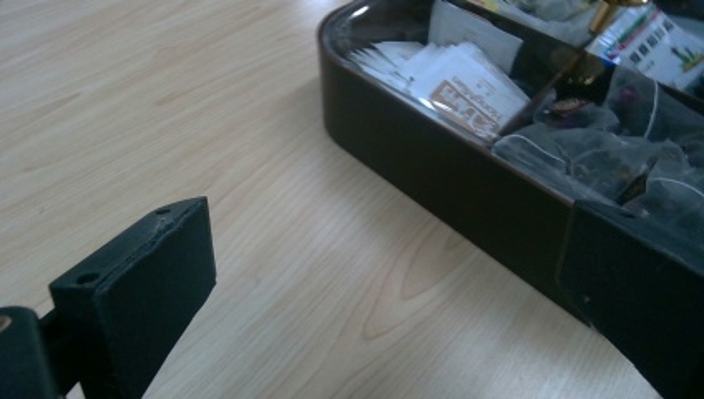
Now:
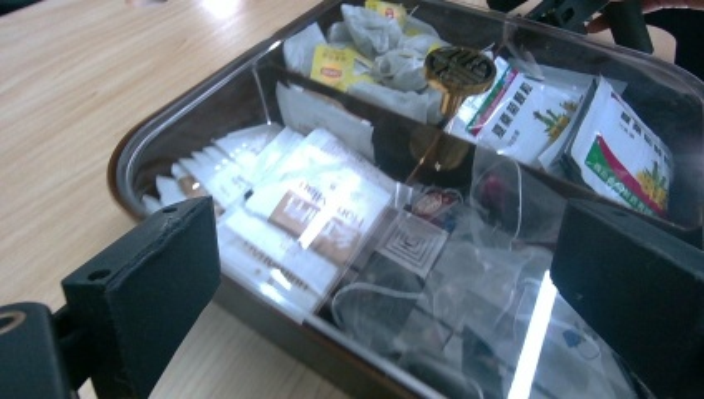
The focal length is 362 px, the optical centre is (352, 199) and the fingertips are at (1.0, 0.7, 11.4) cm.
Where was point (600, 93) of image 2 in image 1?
out of view
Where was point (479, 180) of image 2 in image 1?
[615, 91]
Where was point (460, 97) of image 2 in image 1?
[622, 7]
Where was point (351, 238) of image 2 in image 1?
[491, 126]
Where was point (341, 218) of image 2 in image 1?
[483, 110]
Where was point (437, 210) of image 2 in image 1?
[574, 108]
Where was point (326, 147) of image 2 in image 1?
[473, 56]
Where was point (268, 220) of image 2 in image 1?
[428, 98]
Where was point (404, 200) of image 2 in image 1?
[541, 102]
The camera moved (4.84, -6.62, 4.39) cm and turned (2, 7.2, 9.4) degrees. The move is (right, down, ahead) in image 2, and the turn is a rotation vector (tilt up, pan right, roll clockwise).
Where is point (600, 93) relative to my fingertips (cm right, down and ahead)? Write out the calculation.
In image 1: out of view, so can't triangulate
Estimated depth: about 20.2 cm
Right of the camera: about 14.0 cm
Down from the camera: about -6.0 cm
From the fingertips = (right, down, depth) - fingertips = (14.0, -6.0, 20.2) - (1.0, 0.7, 11.4) = (13.0, -6.7, 8.8) cm
If I closed now, would that point be between the fingertips? no
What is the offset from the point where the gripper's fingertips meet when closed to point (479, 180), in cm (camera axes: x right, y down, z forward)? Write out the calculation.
In image 1: (615, 91)
Lens distortion: small
With the camera's turn undone = (615, 91) rotated by (-2, -7.2, -9.4) degrees = (531, 78)
Shift in y = 78 - 180 = -102 px
Pixels from centre = 78 - 199 = -121 px
Depth = (focal length * move down - pixels from centre * move ahead) / shift = (362 * (-6.62) - (-121) * 4.39) / (-102) = (-2396.44 - (-531.19)) / (-102) = -1865.25 / (-102) = 18.3 cm
Right of the camera = (x - centre x) * depth / focal length = (479 - 352) * 18.3 / 362 = 6.4 cm
Down from the camera = (y - centre y) * depth / focal length = (180 - 199) * 18.3 / 362 = -1.0 cm
From the fingertips = (right, down, depth) - fingertips = (6.4, -1.0, 18.3) - (1.0, 0.7, 11.4) = (5.4, -1.7, 6.9) cm
If I closed now, would that point be between the fingertips? no
